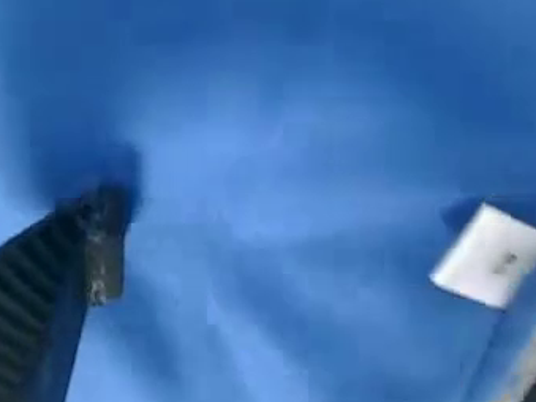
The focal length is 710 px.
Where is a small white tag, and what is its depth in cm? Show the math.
Location: (494, 257)
Edges: (465, 298), (520, 219)
Span in pixels = sqrt((520 - 465)**2 + (298 - 219)**2) = 96 px
Physical span ~ 2.0 cm
Depth = focal length * physical span / span in pixels = 710 * 2.0 / 96 = 14.8 cm
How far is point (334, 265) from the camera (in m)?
0.141
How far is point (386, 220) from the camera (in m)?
0.137
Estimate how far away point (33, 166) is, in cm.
13.6
